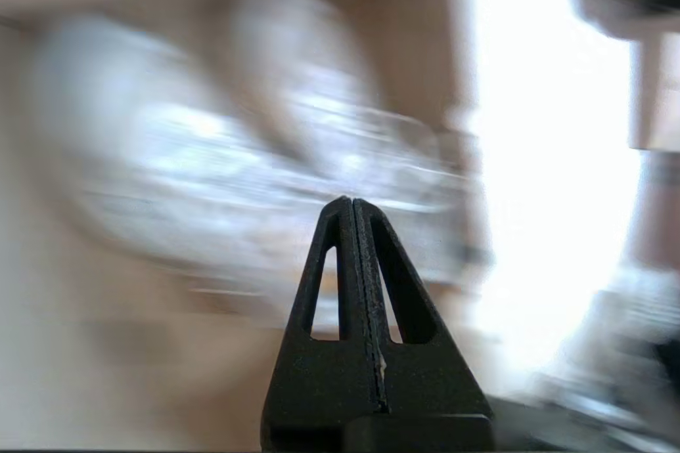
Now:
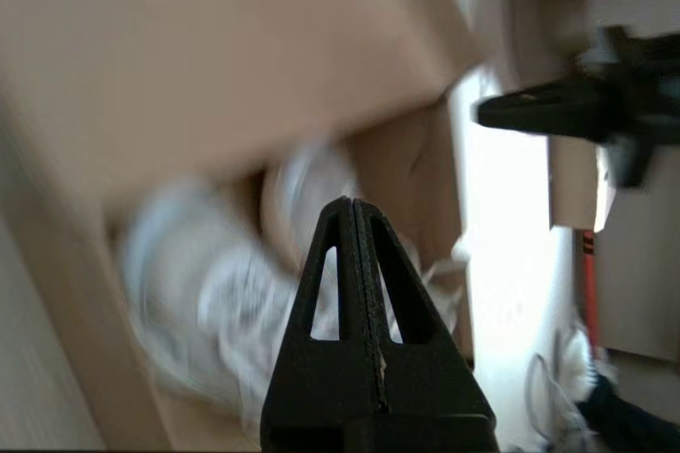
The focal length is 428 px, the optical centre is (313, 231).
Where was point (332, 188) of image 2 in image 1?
[308, 31]
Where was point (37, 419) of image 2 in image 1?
out of view
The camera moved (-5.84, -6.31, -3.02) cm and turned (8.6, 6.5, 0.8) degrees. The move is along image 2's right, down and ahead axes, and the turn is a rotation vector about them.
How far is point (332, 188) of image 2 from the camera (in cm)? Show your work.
Match in image 1: (308, 31)
Lens distortion: small
Without the rotation = (308, 31) rotated by (-8.6, -6.5, -0.8) degrees = (258, 104)
Parallax in y = 104 − 188 = -84 px
Pixels from centre = 104 − 231 = -127 px
Depth = (focal length × move down − pixels from centre × move ahead) ÷ parallax = (428 × (-6.31) − (-127) × (-3.02)) ÷ (-84) = (-2700.68 − 383.54) ÷ (-84) = -3084.22 ÷ (-84) = 36.7 cm
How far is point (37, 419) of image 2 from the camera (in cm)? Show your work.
Match in image 1: out of view, so can't triangulate
Depth by eye ≈ 25.8 cm
